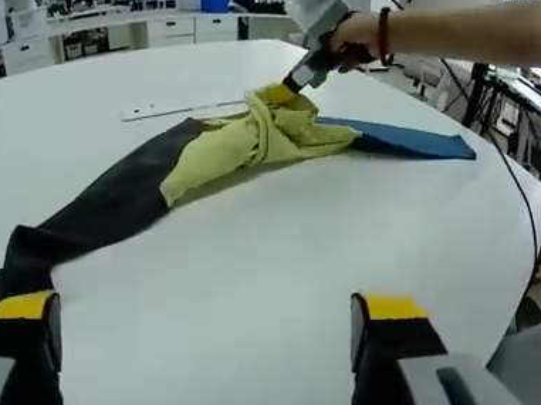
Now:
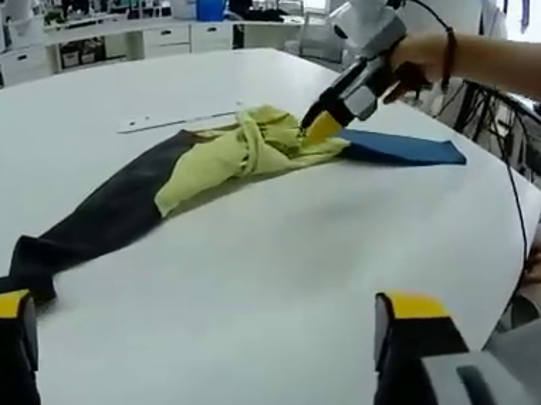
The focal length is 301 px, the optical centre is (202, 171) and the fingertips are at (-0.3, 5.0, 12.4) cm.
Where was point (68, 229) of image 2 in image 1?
[68, 219]
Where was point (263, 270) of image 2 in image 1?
[273, 264]
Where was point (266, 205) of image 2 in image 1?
[274, 195]
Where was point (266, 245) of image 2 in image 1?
[276, 237]
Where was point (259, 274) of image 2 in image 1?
[269, 269]
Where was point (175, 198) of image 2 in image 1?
[181, 186]
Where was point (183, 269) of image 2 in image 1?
[190, 261]
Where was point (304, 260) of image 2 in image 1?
[315, 254]
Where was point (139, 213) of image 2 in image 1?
[144, 203]
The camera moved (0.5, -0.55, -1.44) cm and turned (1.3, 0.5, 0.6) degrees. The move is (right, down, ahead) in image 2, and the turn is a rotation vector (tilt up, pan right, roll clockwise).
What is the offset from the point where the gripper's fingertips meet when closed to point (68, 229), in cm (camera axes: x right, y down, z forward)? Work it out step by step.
Same point in image 1: (68, 219)
Lens distortion: too large to triangulate
Depth by eye ≈ 30.1 cm
Right of the camera ≈ -14.6 cm
Down from the camera ≈ 6.3 cm
From the fingertips = (right, down, depth) - fingertips = (-14.6, 6.3, 30.1) - (-0.3, 5.0, 12.4) = (-14.3, 1.3, 17.7) cm
Between the fingers? no
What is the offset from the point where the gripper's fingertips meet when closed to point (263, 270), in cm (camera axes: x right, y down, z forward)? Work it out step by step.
Same point in image 1: (273, 264)
Lens distortion: small
Without the rotation = (273, 264) rotated by (-1.3, -0.5, -0.6) degrees = (272, 271)
Parallax in x = 272 - 263 = 9 px, too small to triangulate
Depth by eye ≈ 27.5 cm
Right of the camera ≈ 5.9 cm
Down from the camera ≈ 9.5 cm
From the fingertips = (right, down, depth) - fingertips = (5.9, 9.5, 27.5) - (-0.3, 5.0, 12.4) = (6.2, 4.5, 15.1) cm
Between the fingers? no
